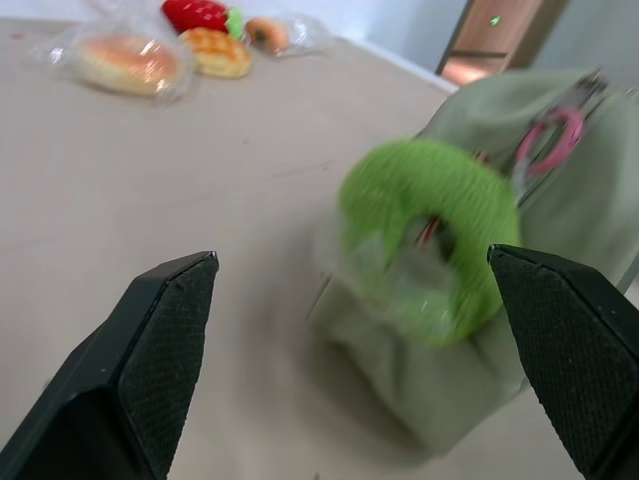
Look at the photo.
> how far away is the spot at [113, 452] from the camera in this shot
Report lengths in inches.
~2.3 inches
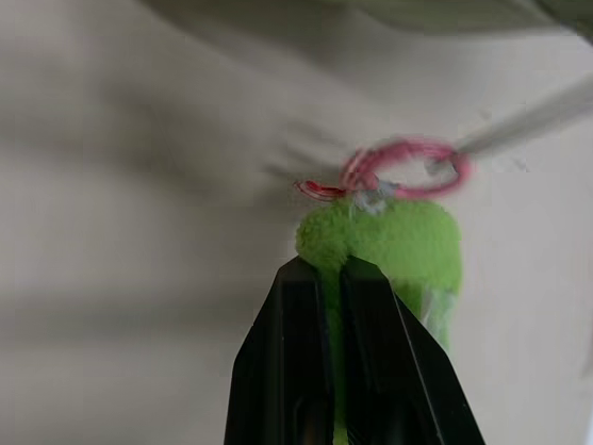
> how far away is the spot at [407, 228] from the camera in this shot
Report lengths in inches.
~3.9 inches
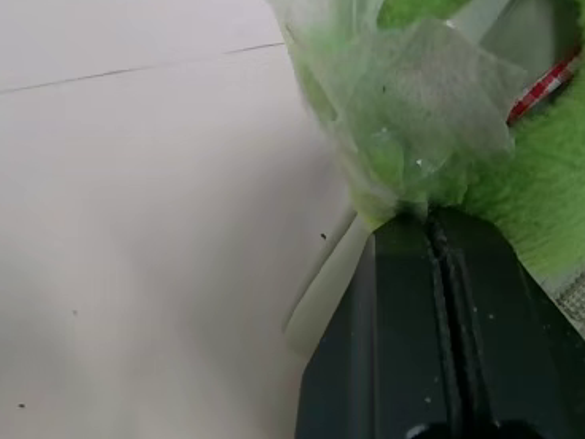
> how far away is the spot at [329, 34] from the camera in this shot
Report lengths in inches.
~3.2 inches
